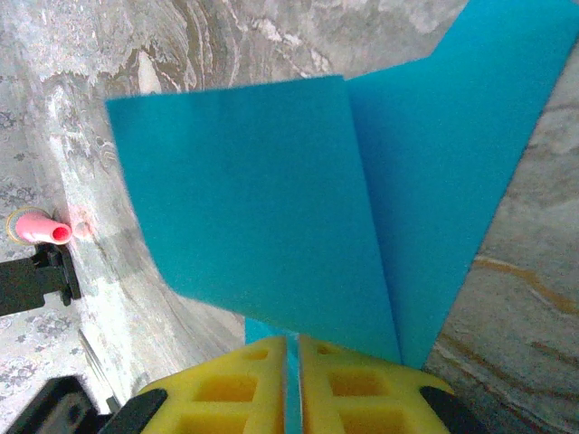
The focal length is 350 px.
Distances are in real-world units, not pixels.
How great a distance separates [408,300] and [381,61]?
4.3 cm

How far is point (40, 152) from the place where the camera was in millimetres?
429

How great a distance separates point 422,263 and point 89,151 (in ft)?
0.79

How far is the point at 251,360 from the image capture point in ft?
0.25

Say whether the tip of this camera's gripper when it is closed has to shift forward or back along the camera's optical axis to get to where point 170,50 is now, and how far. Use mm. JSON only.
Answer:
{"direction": "forward", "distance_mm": 23}

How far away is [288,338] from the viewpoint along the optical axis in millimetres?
94

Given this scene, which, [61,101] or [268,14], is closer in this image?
[268,14]

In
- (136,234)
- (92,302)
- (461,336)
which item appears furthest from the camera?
(92,302)

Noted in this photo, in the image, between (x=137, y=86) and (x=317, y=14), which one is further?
(x=137, y=86)

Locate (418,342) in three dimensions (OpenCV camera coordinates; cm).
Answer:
(2.4, 2.4, 6.7)

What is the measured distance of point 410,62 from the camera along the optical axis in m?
0.06

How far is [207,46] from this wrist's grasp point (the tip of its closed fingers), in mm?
88

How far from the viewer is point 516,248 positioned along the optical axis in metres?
0.05

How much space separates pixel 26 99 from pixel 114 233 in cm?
29.7

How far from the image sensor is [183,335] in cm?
17.9

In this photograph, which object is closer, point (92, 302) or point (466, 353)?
point (466, 353)

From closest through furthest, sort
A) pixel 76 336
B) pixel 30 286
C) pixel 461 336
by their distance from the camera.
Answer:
pixel 461 336 < pixel 30 286 < pixel 76 336

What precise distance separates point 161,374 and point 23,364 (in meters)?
0.52

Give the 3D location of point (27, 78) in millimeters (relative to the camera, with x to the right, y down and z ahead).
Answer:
(-275, -146, 365)

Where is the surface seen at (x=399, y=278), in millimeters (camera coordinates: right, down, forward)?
(20, 11, 64)

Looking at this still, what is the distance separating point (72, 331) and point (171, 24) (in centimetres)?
67.1

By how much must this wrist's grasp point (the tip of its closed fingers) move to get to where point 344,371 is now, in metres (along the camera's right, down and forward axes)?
(0.010, -0.004, -0.022)

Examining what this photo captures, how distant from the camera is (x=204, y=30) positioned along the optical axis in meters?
0.10

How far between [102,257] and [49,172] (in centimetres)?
19.6

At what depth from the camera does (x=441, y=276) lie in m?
0.06

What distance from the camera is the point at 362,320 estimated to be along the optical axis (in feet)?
0.23

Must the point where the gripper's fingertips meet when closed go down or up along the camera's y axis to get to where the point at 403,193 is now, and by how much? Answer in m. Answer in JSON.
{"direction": "up", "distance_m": 0.039}
